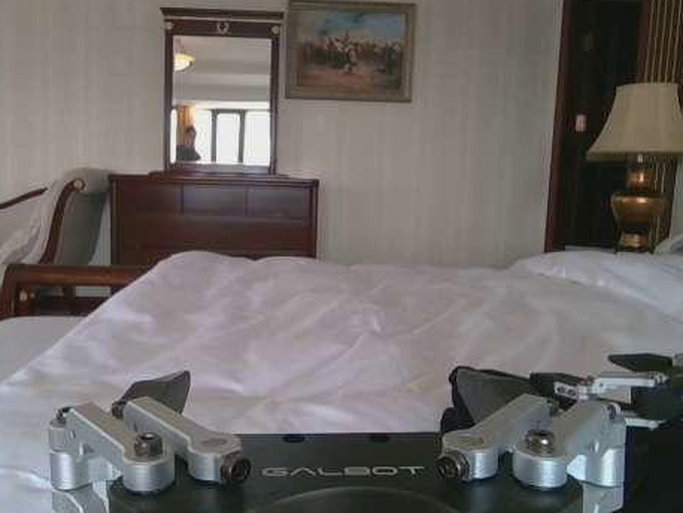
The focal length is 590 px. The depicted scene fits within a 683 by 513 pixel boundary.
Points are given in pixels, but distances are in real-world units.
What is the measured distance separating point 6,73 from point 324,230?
2207mm

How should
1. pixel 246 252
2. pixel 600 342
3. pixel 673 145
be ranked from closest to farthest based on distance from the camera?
pixel 600 342, pixel 673 145, pixel 246 252

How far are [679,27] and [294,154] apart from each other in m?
2.116

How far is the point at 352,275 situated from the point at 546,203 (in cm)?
287.0

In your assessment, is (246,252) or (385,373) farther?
(246,252)

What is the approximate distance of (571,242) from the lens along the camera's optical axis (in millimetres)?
3901

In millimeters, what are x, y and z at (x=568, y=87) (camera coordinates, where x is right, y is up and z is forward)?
(1429, 1071, 3805)

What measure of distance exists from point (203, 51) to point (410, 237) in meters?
1.775

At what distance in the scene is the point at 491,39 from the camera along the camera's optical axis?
3835 mm

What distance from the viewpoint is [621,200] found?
8.859 feet

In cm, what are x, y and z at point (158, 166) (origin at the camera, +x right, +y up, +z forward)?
(-115.7, 57.3, 363.7)

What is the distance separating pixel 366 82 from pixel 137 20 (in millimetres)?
1474

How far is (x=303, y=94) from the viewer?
3.704 meters

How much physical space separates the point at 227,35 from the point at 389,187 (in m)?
1.401

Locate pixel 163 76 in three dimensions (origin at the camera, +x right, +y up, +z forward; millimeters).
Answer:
(-1111, 1123, 3569)

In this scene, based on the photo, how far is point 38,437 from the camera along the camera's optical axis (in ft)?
1.498

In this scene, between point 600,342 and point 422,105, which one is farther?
point 422,105

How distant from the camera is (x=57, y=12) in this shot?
11.276ft

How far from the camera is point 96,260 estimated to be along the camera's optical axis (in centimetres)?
343.2

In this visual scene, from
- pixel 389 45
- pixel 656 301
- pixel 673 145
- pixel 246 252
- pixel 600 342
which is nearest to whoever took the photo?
pixel 600 342

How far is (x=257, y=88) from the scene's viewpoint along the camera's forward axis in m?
3.638

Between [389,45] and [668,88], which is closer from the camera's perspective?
[668,88]

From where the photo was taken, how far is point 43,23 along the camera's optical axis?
3433 mm
